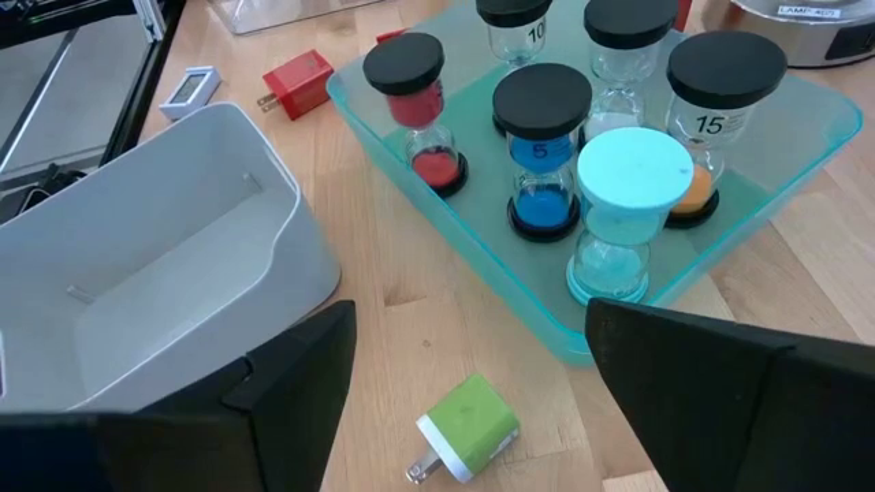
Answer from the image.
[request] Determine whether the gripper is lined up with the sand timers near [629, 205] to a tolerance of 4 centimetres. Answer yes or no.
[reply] no
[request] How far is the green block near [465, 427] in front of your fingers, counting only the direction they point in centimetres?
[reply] 6.3
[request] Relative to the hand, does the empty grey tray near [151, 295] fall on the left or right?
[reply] left
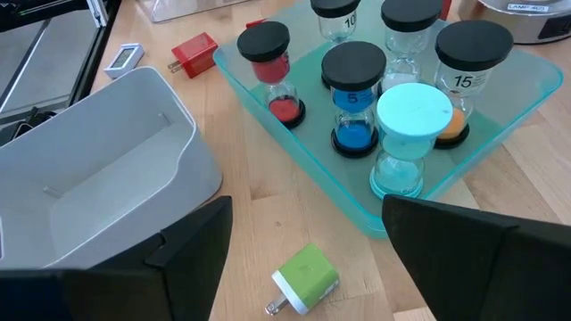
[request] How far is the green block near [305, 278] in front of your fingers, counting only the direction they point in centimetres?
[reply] 6.2
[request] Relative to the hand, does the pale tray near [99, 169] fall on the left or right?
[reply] left
